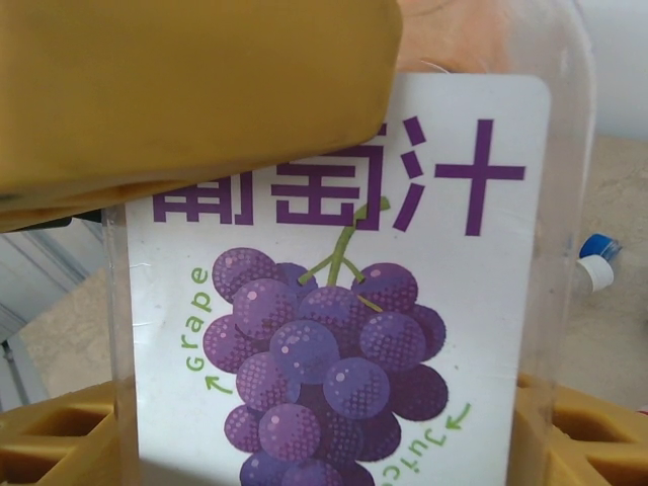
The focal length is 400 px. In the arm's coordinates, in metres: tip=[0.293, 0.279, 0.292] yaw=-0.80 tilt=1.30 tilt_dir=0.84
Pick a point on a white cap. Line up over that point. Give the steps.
White cap: at (597, 267)
Going straight down, the gripper lands at: (324, 384)
Gap right in the picture ≈ 0.192 m
Gap up in the picture ≈ 0.198 m
Picture right, in the arm's axes = (cos(yaw), sin(yaw)) = (cos(-0.80), sin(-0.80)) = (0.697, -0.717)
Picture up, in the arm's axes = (-sin(yaw), cos(yaw)) = (0.717, 0.697)
Move = gap right × picture right + gap up × picture up = 0.192 × (0.697, -0.717) + 0.198 × (0.717, 0.697) = (0.276, 0.000) m
New position = tip + move = (0.293, 0.279) + (0.276, 0.000) = (0.569, 0.279) m
Length of the move = √(0.276² + 0.000²) = 0.276 m
Lined up before moving (within 0.02 m)? 0.276 ≥ 0.02, so no
